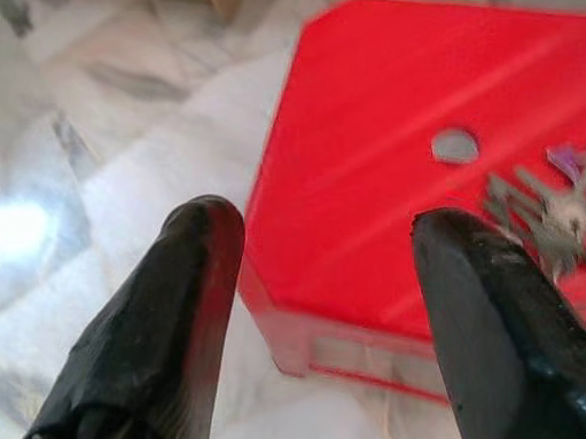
Question: Which of the spot at (286,151) and the spot at (413,349) is at the greater distance from the camera?
Answer: The spot at (286,151)

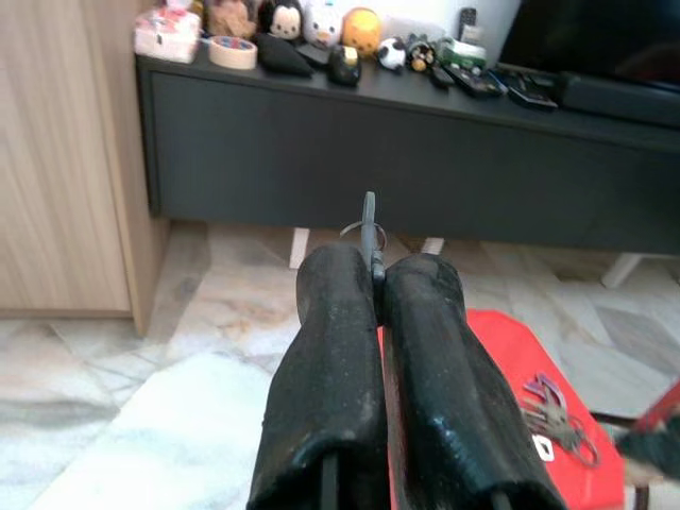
Question: Which of the spot at (128,77) and the spot at (367,62) is at the greater distance from the camera?
Answer: The spot at (367,62)

